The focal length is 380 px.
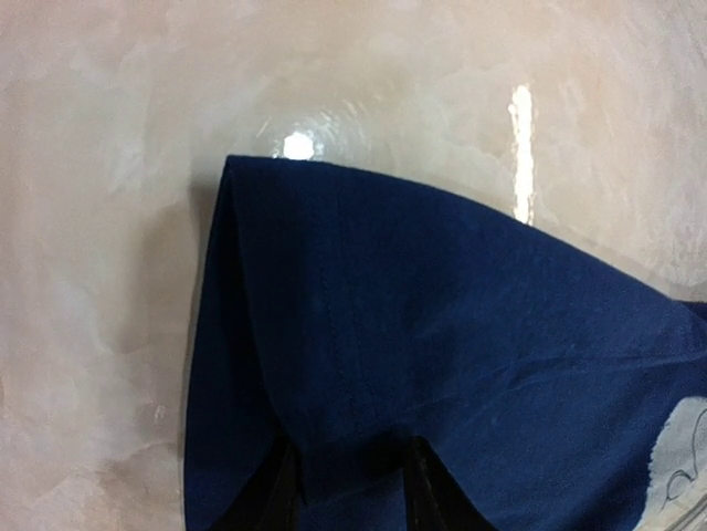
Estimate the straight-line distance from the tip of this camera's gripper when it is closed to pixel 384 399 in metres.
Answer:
0.019

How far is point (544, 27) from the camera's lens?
0.110 m

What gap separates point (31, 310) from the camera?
8.5 centimetres

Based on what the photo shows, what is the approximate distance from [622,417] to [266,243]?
180 millimetres

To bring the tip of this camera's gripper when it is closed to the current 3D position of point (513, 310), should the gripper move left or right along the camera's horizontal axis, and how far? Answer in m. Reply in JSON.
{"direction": "right", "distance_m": 0.051}

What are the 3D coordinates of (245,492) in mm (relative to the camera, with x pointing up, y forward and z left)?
(-47, 64, 21)

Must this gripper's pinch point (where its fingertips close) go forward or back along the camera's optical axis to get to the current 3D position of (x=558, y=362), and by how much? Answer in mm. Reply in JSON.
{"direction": "forward", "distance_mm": 28}

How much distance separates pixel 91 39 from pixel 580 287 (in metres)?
0.179

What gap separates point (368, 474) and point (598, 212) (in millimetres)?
127

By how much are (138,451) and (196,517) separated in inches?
1.26

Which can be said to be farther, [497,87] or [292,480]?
[497,87]

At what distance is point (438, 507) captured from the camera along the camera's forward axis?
0.060 m

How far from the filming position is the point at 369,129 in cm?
10.1

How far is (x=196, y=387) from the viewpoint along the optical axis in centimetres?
9.7

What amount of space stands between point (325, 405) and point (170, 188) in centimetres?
7.3

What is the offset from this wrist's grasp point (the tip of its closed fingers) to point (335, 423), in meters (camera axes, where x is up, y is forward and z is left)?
(0.006, 0.007, 0.005)

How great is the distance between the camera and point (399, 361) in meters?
0.103

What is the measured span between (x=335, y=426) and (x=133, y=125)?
0.332ft

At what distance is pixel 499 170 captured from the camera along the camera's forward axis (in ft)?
0.369

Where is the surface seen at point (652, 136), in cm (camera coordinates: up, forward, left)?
(5.7, 13.0, -14.1)

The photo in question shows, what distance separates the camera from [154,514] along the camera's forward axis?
0.334 feet

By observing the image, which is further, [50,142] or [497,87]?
[497,87]

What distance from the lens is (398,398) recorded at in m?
0.105

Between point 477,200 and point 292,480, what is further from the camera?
point 477,200

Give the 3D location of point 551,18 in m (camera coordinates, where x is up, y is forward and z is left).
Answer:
(0.093, 0.110, -0.078)
